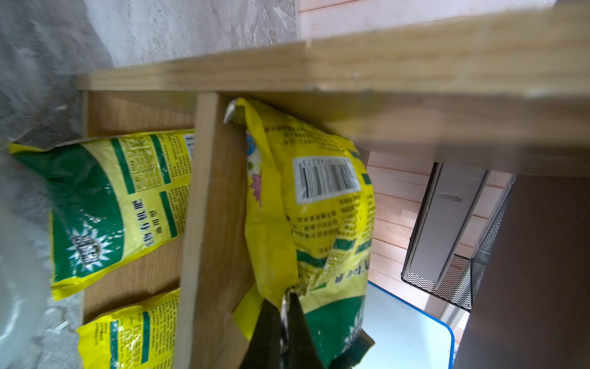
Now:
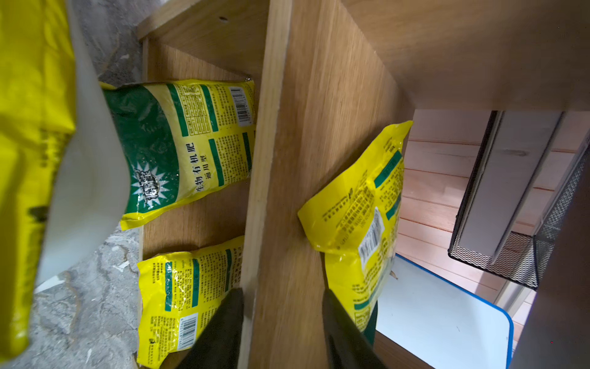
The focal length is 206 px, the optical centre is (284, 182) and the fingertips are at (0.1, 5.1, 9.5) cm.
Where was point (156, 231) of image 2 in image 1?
[100, 288]
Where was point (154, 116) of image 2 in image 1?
[94, 178]
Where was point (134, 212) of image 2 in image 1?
[70, 277]
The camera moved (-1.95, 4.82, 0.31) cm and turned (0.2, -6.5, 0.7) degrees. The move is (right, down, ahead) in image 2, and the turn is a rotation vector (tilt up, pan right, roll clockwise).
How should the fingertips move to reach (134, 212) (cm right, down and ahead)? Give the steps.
Match in image 1: (70, 277)
Lens distortion: small
Corrected for the turn = (70, 277) rotated by (-0.2, 6.5, -0.7) degrees = (114, 271)
Shift in y = 271 - 212 = 59 px
Pixels from centre = 271 - 182 = 89 px
Depth = (focal length * move down - pixels from centre * move ahead) / shift = (206 * 4.82 - 89 * 0.31) / 59 = (992.92 - 27.59) / 59 = 965.33 / 59 = 16.4 cm
Right of the camera ~ -11.9 cm
Down from the camera ~ 2.2 cm
From the fingertips = (right, down, depth) - fingertips = (-11.9, 2.2, 16.4) - (0.1, 5.1, 9.5) = (-12.0, -2.9, 6.9) cm
Between the fingers? no
